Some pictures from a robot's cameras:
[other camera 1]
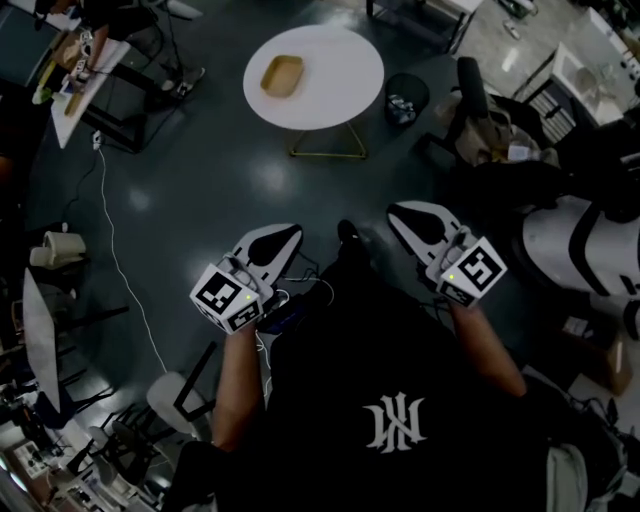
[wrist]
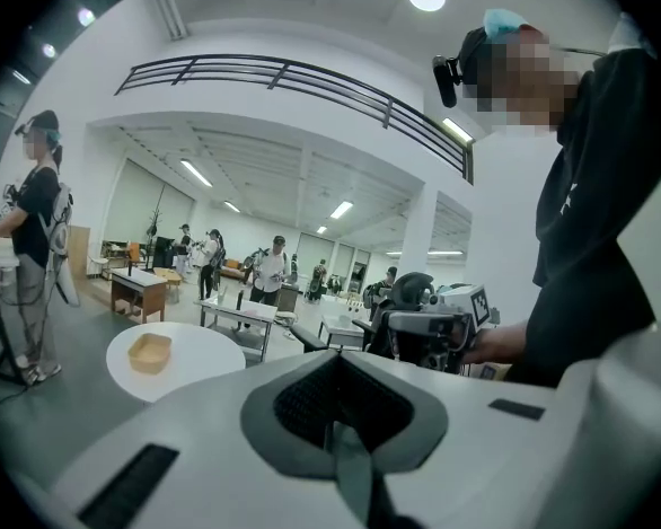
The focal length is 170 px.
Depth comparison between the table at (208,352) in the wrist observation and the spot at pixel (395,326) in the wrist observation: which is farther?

The table at (208,352) in the wrist observation

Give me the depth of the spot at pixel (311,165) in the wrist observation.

248.6 cm

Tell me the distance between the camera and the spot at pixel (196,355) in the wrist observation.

49.1 cm

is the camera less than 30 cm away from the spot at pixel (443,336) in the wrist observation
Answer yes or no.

Yes

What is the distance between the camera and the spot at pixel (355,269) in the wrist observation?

470.2 cm

